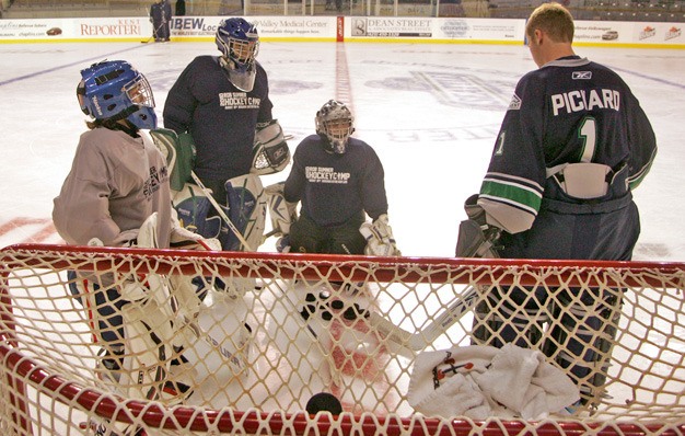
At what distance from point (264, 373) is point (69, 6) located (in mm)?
14814

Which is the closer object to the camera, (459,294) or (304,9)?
(459,294)

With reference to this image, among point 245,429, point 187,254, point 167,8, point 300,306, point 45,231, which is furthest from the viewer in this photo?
point 167,8

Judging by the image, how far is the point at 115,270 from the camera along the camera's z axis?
48.3 inches

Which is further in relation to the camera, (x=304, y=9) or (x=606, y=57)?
(x=304, y=9)

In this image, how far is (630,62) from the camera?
1072 centimetres

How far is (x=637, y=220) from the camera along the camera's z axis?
182 cm

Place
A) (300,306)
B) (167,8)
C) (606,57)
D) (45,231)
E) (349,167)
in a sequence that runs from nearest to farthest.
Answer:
(300,306) → (349,167) → (45,231) → (606,57) → (167,8)

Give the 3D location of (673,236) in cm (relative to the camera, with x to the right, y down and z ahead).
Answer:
(178, 10, 352)

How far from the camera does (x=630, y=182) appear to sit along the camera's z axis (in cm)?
178

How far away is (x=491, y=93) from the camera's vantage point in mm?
7891

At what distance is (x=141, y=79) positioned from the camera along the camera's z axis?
5.67ft

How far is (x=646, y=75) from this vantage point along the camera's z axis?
30.8 feet

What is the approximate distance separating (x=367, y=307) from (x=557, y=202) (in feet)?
1.95

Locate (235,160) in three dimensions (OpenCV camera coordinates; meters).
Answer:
(-0.45, -0.24, 2.77)

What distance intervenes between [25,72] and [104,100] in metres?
8.51

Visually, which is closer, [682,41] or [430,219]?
[430,219]

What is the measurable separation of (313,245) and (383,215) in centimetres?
33

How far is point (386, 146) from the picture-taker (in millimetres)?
5469

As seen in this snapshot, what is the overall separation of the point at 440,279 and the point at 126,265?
60cm

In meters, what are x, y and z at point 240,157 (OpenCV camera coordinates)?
(-0.44, -0.26, 2.78)

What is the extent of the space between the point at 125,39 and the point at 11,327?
13743mm

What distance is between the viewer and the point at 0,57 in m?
10.7
